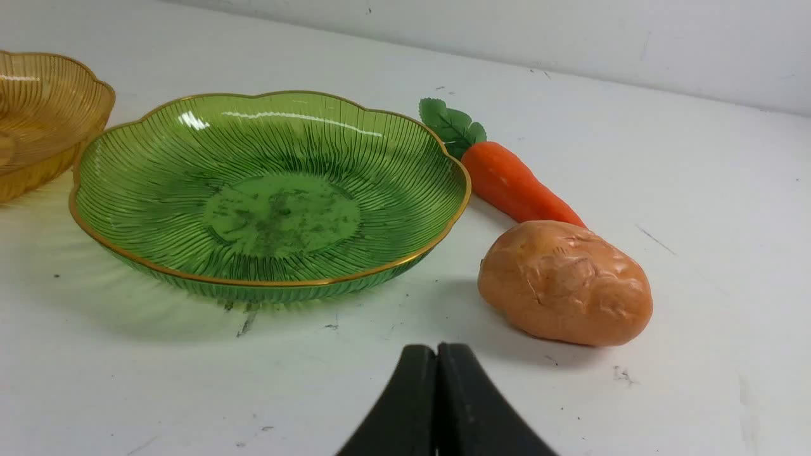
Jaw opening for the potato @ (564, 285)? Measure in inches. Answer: That'd be about 2.5 in.
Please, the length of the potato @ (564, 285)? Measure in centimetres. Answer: 9.2 cm end to end.
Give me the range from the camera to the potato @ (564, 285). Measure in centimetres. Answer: Roughly 29.9 cm from the viewpoint.
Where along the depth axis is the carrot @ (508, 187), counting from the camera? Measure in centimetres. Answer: Somewhere near 43.0 cm.
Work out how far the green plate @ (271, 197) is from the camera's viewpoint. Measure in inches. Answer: 16.5 in or so.
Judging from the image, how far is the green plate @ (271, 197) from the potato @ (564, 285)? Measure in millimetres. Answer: Around 227 mm, point to point.
